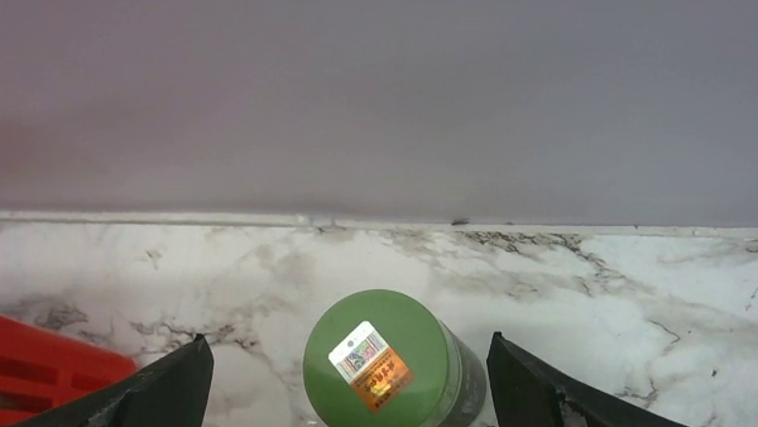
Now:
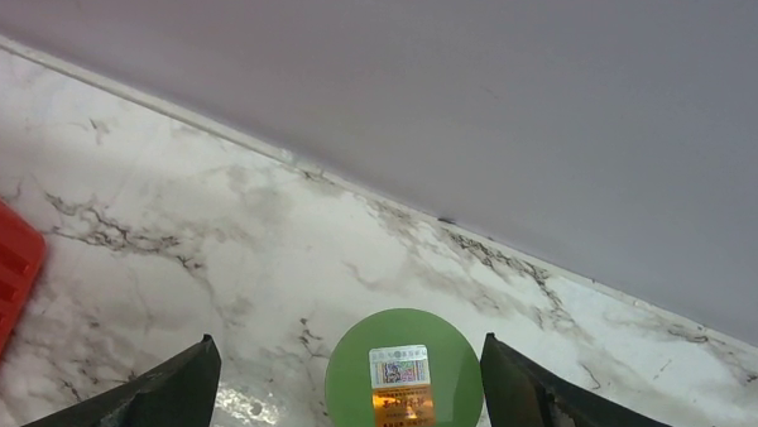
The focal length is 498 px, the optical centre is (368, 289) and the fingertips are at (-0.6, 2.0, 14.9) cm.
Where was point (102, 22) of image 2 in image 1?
[122, 174]
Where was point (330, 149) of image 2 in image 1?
[334, 199]
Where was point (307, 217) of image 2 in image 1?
[330, 268]
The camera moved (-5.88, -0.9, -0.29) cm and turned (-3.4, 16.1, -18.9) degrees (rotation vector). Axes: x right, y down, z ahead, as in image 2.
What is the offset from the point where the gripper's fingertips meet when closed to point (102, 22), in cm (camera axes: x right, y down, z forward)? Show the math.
In image 1: (122, 174)
Lens distortion: small
With the camera's turn undone = (122, 174) rotated by (3.4, -16.1, 18.9) degrees = (-19, 0)
Disparity in x = -19 − 102 = -121 px
Pixels from centre = -19 − 368 = -387 px
Depth = (focal length × move right − pixels from centre × move ahead) / disparity = (498 × (-5.88) − (-387) × (-0.29)) / (-121) = (-2928.24 − 112.23) / (-121) = -3040.47 / (-121) = 25.1 cm
Right of the camera ≈ -13.6 cm
Down from the camera ≈ -13.7 cm
From the fingertips = (right, down, depth) − fingertips = (-13.6, -13.7, 25.1) − (-0.6, 2.0, 14.9) = (-13.0, -15.7, 10.2) cm
Would closing now pinch that exact spot? no
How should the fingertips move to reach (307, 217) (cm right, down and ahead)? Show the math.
In image 1: (330, 268)
Lens distortion: small
With the camera's turn undone = (330, 268) rotated by (3.4, -16.1, 18.9) degrees = (199, 200)
Disparity in x = 199 − 307 = -108 px
Pixels from centre = 199 − 368 = -169 px
Depth = (focal length × move right − pixels from centre × move ahead) / disparity = (498 × (-5.88) − (-169) × (-0.29)) / (-108) = (-2928.24 − 49.01) / (-108) = -2977.25 / (-108) = 27.6 cm
Right of the camera = (x − centre x) × depth / focal length = (307 − 368) × 27.6 / 498 = -3.4 cm
Down from the camera = (y − centre y) × depth / focal length = (217 − 289) × 27.6 / 498 = -4.0 cm
From the fingertips = (right, down, depth) − fingertips = (-3.4, -4.0, 27.6) − (-0.6, 2.0, 14.9) = (-2.8, -6.0, 12.7) cm
Would closing now pinch that exact spot? no
